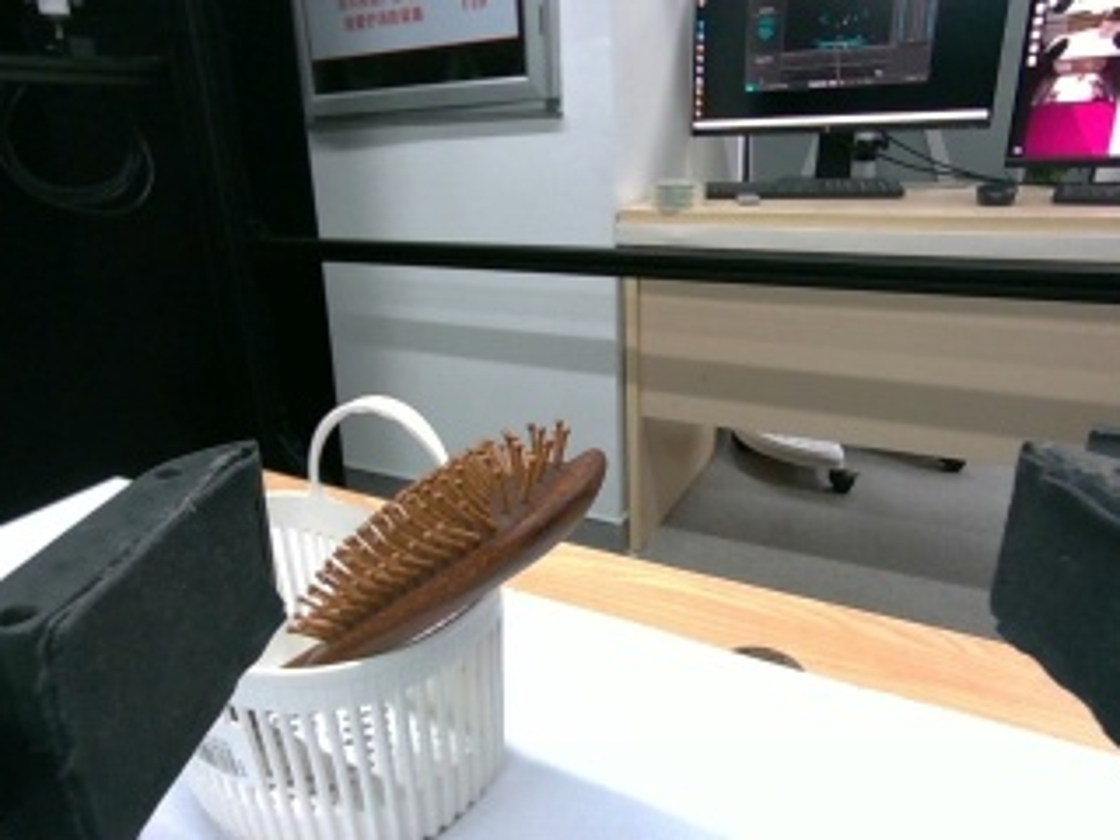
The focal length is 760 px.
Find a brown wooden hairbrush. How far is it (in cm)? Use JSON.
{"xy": [495, 509], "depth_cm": 23.9}
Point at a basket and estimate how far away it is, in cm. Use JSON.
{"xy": [348, 750], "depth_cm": 27.7}
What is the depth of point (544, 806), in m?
0.32
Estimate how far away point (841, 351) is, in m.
1.34
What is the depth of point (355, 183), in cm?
164.0
